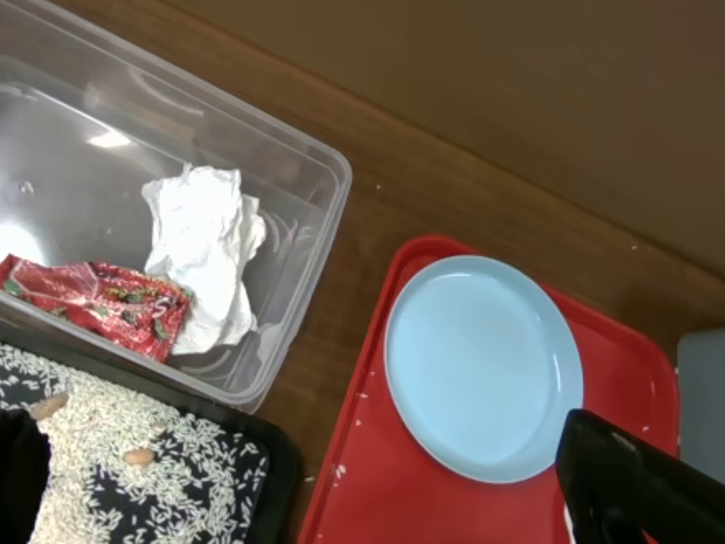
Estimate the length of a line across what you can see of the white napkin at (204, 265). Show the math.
True size ≈ 13.8 cm
Edge pixels: (202, 165), (207, 350)
Apparent size = √((207 - 202)² + (350 - 165)²) = 185 px
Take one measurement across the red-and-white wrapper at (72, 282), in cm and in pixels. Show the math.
True size ≈ 13.7 cm
Edge pixels: (8, 255), (181, 329)
Apparent size = √((181 - 8)² + (329 - 255)²) = 188 px
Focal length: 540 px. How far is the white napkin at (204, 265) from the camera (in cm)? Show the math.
Depth = focal length × true size / apparent size = 540 × 13.8 / 185 = 40.3 cm
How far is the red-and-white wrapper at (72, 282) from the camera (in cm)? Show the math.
Depth = focal length × true size / apparent size = 540 × 13.7 / 188 = 39.4 cm
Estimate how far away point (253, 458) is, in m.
0.389
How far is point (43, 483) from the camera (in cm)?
9.7
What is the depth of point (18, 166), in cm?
41.8
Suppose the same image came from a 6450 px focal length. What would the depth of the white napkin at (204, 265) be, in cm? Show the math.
Depth = focal length × true size / apparent size = 6450 × 13.8 / 185 = 481.1 cm
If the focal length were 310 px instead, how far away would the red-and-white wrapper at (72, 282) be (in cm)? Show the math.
Depth = focal length × true size / apparent size = 310 × 13.7 / 188 = 22.6 cm
